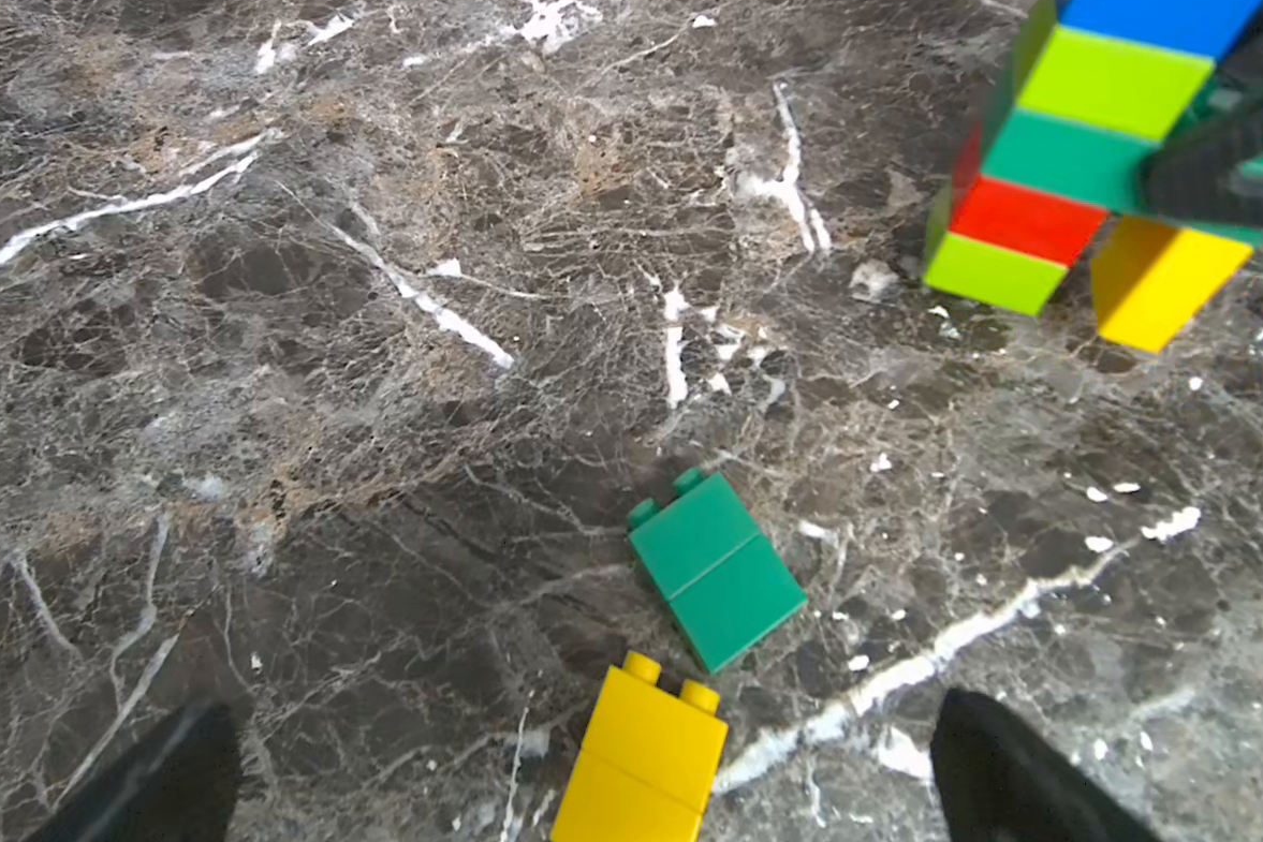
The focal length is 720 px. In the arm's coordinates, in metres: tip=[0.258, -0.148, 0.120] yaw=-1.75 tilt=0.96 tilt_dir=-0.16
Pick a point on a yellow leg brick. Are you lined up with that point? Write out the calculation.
Yellow leg brick: pixel (1160, 266)
Where the gripper would land if lowered straight down: (586, 724)
Error right in the picture ≈ 0.154 m
Error up in the picture ≈ 0.099 m
Picture right, in the arm's axes = (cos(yaw), sin(yaw)) = (cos(-1.75), sin(-1.75)) = (-0.178, -0.984)
Picture up, in the arm's axes = (-sin(yaw), cos(yaw)) = (0.984, -0.178)
Move = error right * picture right + error up * picture up = 0.154 * (-0.178, -0.984) + 0.099 * (0.984, -0.178) = (0.070, -0.169) m
Goal = tip + move = (0.258, -0.148) + (0.070, -0.169) = (0.328, -0.317) m
Distance to move = sqrt(0.070^2 + (-0.169)^2) = 0.183 m
Lined up (within 0.02 m)? 0.183 >= 0.02, so no
